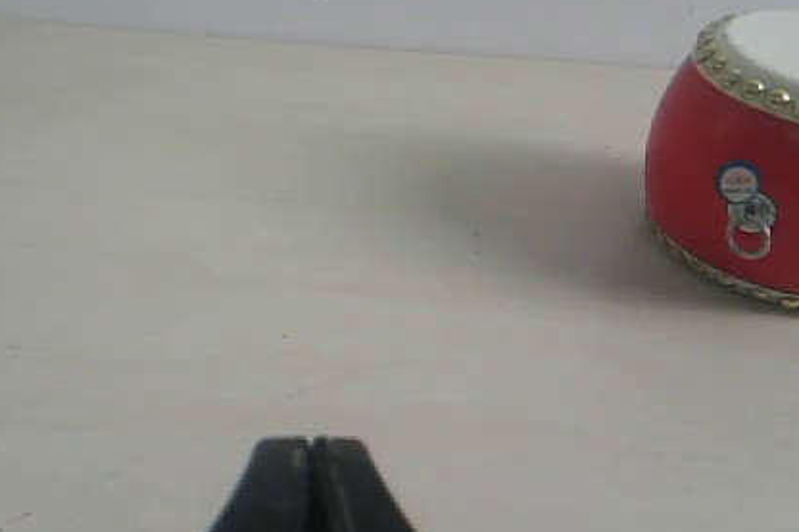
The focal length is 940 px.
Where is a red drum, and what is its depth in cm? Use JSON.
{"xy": [788, 143], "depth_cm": 40.3}
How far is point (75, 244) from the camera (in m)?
0.463
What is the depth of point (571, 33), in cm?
67.1
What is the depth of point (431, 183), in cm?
52.9
